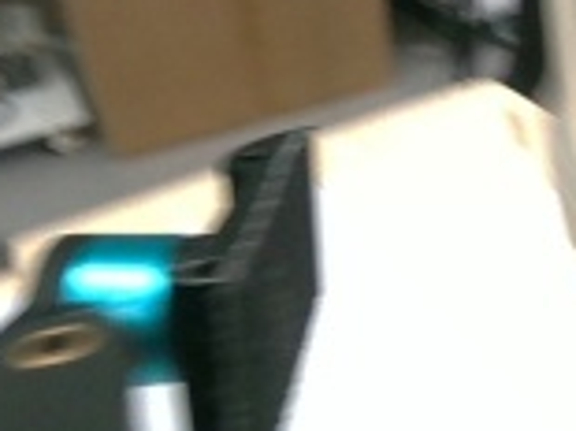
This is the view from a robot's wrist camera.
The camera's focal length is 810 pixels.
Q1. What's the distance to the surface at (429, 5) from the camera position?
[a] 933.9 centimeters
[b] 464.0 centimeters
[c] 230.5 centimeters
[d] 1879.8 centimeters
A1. [c]

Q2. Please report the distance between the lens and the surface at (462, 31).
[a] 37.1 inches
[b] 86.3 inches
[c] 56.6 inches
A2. [b]

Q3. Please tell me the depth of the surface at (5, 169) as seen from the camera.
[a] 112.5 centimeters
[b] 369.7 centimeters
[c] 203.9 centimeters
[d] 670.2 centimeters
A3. [c]

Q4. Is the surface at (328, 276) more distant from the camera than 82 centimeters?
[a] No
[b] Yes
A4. [a]

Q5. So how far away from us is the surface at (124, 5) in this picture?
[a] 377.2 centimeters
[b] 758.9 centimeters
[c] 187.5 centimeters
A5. [c]

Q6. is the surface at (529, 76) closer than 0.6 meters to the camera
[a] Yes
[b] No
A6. [b]

